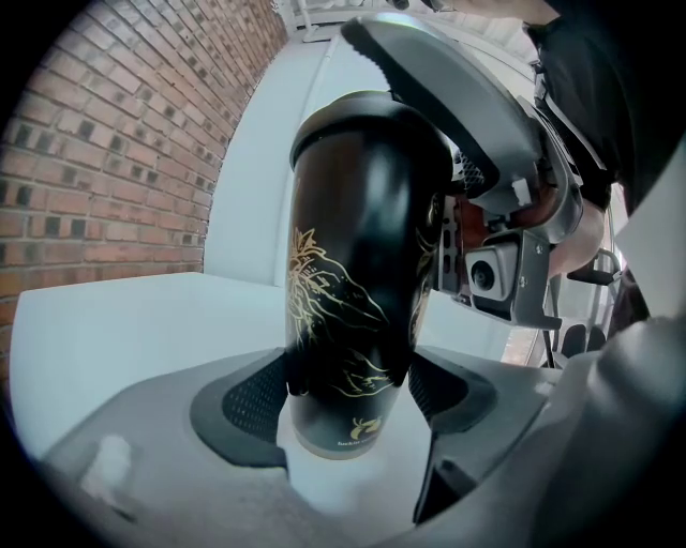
Input: whats closer to the camera the spot at pixel column 206, row 272 or the spot at pixel column 348, row 303
Answer in a sentence.
Output: Of the spot at pixel column 206, row 272 and the spot at pixel column 348, row 303, the one in front from the camera's view is the spot at pixel column 348, row 303.
Input: In this picture, how far from the camera is the spot at pixel column 300, row 123? Answer in a sentence.
Output: The distance from the camera to the spot at pixel column 300, row 123 is 53 cm.
Input: Looking at this photo, is the spot at pixel column 210, row 265 or the spot at pixel column 279, row 362 farther from where the picture was taken? Answer in a sentence.
Output: Out of the spot at pixel column 210, row 265 and the spot at pixel column 279, row 362, the one further from the camera is the spot at pixel column 210, row 265.
